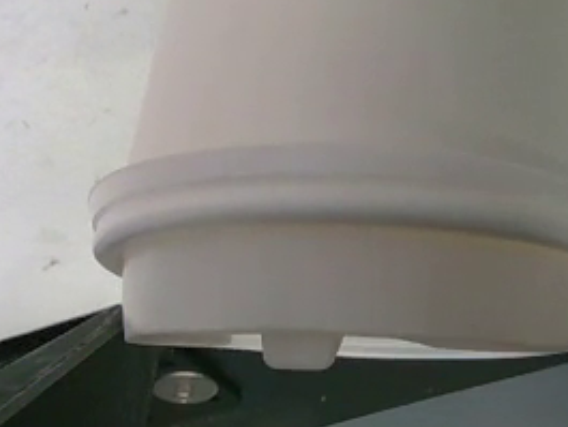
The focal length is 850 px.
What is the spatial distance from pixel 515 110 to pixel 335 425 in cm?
36.8

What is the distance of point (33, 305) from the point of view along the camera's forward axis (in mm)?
359

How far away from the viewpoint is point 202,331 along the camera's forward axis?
0.10 m

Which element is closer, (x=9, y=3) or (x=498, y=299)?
(x=498, y=299)

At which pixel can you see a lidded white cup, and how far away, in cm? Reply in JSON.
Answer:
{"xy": [374, 31], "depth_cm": 11.1}

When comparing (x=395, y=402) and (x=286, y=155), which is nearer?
(x=286, y=155)

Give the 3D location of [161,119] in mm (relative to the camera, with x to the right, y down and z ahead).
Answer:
(-17, -13, 123)

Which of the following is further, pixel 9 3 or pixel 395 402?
pixel 395 402

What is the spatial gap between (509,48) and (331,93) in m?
0.03

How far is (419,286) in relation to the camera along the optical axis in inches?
3.88

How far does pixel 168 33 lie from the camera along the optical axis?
5.25 inches

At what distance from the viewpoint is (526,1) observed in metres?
0.12

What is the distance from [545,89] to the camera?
0.12 metres

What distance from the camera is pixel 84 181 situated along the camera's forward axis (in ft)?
0.97

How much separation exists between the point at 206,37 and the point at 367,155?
3.7 centimetres

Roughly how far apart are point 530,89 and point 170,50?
0.175ft

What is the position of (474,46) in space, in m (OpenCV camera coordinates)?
(0.026, -0.022, 0.112)

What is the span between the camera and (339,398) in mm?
423
